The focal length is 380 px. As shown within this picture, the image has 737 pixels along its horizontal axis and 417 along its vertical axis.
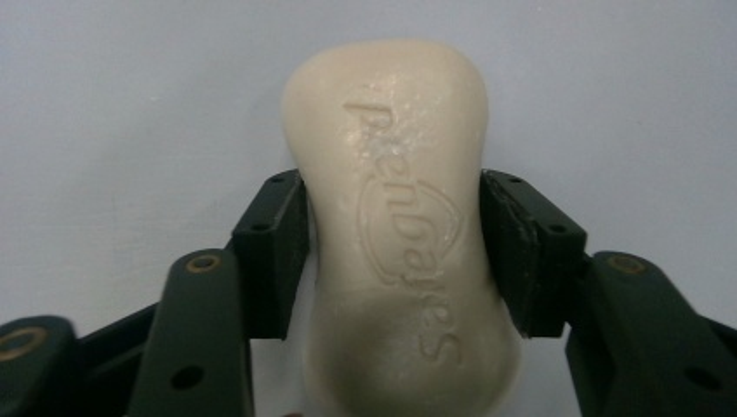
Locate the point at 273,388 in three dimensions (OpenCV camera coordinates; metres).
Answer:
(-0.026, 0.051, 0.106)

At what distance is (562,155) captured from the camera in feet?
0.36

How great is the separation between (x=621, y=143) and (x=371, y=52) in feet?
0.27

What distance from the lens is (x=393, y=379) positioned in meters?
0.07

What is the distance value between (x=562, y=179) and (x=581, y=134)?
0.049 feet

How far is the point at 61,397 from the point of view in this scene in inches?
2.09

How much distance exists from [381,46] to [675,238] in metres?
0.10

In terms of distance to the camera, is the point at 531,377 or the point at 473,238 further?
the point at 531,377

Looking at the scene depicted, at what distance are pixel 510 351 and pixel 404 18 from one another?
0.312 ft

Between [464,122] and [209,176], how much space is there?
73 millimetres

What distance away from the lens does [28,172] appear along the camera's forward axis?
0.11m

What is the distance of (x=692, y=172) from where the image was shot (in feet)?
0.37

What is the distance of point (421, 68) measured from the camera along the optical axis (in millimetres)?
79

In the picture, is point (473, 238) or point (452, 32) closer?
point (473, 238)

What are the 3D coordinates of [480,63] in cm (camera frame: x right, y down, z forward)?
(3.4, -4.3, 11.1)

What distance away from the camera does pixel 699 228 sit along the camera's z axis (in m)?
0.11

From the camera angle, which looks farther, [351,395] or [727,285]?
[727,285]

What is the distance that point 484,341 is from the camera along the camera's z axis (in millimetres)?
75

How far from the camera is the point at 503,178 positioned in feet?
0.30

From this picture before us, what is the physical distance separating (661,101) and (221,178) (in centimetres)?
13.3

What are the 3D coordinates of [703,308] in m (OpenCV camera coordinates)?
(0.099, 0.030, 0.110)
